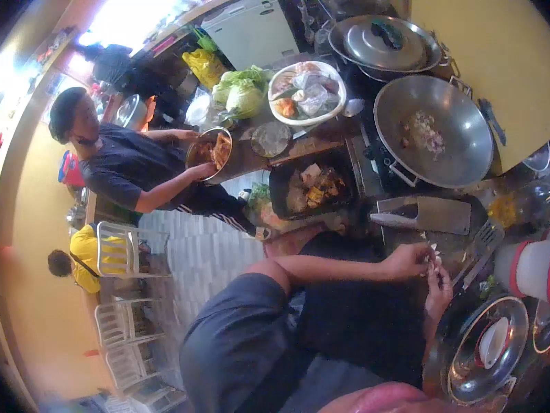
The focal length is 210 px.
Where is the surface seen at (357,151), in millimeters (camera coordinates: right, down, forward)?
(307, -207, 731)

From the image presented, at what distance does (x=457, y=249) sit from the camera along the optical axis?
1.250 ft

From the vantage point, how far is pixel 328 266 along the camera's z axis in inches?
15.02

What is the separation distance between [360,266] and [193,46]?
8.165 ft

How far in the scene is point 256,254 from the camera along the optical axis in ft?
5.04

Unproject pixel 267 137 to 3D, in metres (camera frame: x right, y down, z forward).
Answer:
(-0.032, -0.296, 0.875)

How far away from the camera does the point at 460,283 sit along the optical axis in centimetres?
34.8

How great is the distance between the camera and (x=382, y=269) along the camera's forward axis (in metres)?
0.35

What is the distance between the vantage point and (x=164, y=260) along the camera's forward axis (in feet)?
6.11

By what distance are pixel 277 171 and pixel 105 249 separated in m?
1.35

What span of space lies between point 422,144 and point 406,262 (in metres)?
0.42

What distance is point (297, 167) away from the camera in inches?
45.91

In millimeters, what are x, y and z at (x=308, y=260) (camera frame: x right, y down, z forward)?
(65, 105, 402)

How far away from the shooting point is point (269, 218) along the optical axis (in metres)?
1.44

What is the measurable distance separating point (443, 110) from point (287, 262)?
68.8 centimetres

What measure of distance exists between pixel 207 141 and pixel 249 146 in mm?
221

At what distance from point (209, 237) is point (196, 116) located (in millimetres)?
1073

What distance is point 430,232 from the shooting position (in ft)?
1.36
